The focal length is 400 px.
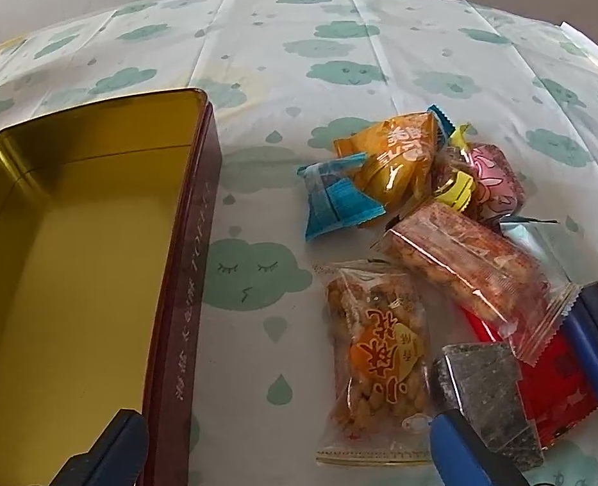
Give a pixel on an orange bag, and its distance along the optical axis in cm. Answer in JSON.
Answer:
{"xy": [395, 152], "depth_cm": 21.1}

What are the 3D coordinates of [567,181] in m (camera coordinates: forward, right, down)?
(0.251, 0.205, -0.056)

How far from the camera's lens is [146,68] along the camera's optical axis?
34.5 cm

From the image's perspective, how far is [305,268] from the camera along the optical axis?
206mm

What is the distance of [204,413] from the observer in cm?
16.2

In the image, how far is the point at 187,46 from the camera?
366 millimetres

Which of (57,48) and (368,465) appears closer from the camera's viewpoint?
(368,465)

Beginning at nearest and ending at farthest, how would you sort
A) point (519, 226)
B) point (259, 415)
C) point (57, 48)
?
point (259, 415), point (519, 226), point (57, 48)

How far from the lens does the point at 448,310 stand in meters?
0.190

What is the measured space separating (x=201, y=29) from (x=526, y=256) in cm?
39.8

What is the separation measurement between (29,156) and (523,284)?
1.086 feet

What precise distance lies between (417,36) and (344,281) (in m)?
0.334

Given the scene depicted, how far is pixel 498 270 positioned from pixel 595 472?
0.400ft

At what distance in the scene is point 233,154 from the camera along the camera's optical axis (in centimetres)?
25.9

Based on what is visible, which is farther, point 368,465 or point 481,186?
point 481,186

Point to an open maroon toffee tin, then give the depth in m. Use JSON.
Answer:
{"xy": [50, 281], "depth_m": 0.204}

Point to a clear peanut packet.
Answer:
[373,357]

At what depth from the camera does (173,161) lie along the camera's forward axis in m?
0.256

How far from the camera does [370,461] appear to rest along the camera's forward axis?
14.2 cm

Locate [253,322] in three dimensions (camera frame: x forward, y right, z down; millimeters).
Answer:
(188, -22, 39)
